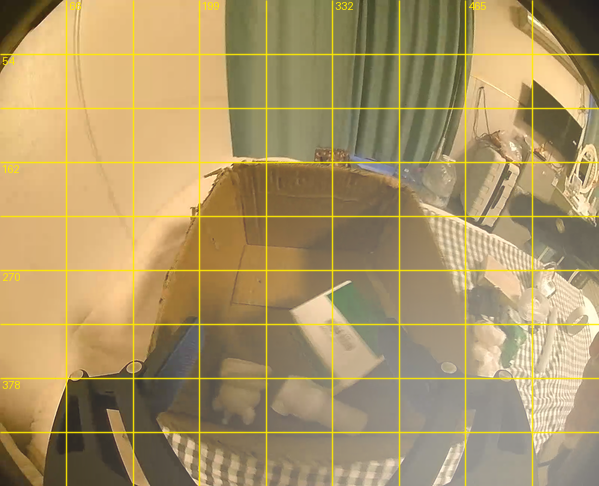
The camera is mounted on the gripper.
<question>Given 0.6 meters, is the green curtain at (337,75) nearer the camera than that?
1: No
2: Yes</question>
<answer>1</answer>
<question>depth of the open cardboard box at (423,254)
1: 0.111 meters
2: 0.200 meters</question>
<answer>2</answer>
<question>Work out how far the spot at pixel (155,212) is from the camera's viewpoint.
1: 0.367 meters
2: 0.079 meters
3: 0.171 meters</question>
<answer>1</answer>
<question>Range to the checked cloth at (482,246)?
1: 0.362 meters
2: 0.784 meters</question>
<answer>1</answer>
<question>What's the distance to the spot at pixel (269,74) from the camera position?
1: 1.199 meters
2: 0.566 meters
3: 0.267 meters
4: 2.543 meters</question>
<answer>2</answer>
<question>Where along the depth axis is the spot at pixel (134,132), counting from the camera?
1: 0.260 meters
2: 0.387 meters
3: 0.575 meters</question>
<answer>1</answer>
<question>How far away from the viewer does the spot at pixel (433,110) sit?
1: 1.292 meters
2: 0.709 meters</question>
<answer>1</answer>
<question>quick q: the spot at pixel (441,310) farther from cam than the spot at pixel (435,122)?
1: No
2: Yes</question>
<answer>1</answer>
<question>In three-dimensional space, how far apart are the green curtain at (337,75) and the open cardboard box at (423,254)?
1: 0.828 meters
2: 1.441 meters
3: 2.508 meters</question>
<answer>2</answer>
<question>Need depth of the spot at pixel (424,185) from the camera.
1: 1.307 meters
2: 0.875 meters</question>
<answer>1</answer>
